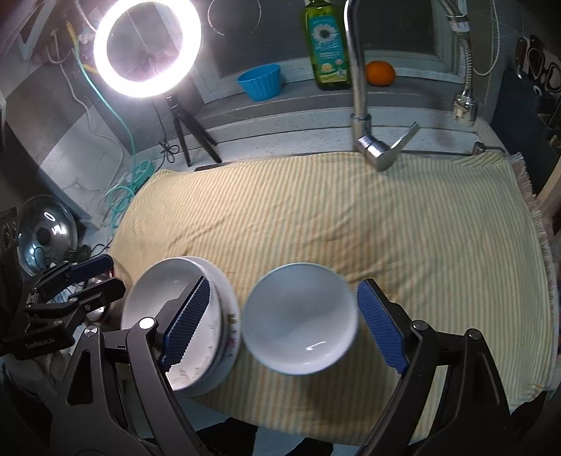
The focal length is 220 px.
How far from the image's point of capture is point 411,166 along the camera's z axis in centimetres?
29.0

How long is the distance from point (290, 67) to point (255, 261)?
0.485 meters

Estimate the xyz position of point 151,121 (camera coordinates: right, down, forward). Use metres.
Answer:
(-0.396, -0.306, 0.519)

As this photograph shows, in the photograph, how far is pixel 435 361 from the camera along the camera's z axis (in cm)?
4.8

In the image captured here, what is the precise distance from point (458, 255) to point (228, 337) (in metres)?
0.292

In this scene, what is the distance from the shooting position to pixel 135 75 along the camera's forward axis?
0.305 metres

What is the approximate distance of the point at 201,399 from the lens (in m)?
0.191

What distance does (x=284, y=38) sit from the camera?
1.300 feet

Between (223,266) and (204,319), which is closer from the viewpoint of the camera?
(204,319)

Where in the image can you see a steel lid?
(45, 239)

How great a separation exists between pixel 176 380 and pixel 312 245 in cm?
24.3

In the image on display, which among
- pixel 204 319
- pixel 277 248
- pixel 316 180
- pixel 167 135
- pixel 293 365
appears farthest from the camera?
pixel 167 135

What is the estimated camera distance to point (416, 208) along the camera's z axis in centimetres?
25.7

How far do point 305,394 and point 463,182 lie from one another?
0.367 m

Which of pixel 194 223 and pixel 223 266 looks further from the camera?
pixel 194 223

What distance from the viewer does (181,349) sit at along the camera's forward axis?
0.072m

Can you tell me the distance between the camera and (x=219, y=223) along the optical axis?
33.5 cm

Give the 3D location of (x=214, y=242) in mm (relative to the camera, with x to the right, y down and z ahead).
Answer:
(-102, 31, 318)
